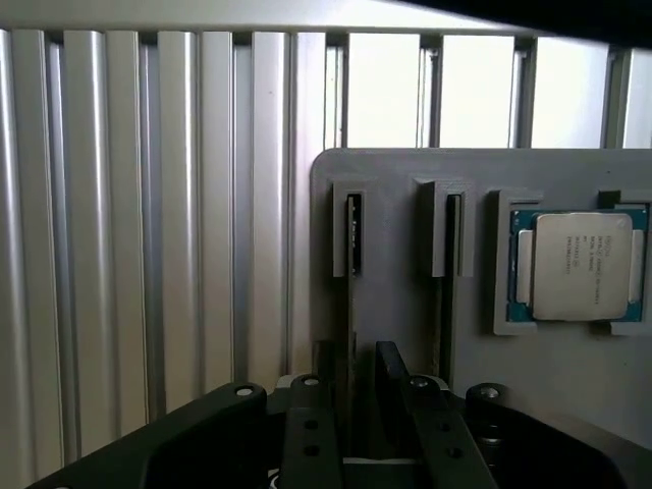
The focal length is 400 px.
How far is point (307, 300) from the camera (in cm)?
17.7
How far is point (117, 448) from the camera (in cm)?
7.9
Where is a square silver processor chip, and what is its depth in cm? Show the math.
Pixel: (583, 249)
Opposite edges: (580, 320), (584, 213)
Apparent size = sqrt((584 - 580)**2 + (320 - 213)**2) = 107 px
True size ~ 4.2 cm
Depth = focal length * true size / apparent size = 400 * 4.2 / 107 = 15.7 cm
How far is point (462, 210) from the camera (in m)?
0.144
